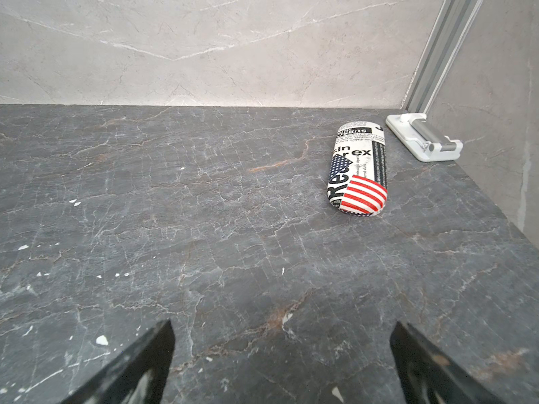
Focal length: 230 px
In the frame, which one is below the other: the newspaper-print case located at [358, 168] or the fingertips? In the frame, the fingertips are below the newspaper-print case located at [358, 168].
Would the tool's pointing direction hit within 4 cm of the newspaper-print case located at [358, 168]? No.
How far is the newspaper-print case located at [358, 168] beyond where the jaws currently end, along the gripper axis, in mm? The newspaper-print case located at [358, 168]: 172 mm.
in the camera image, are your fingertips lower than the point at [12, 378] No.
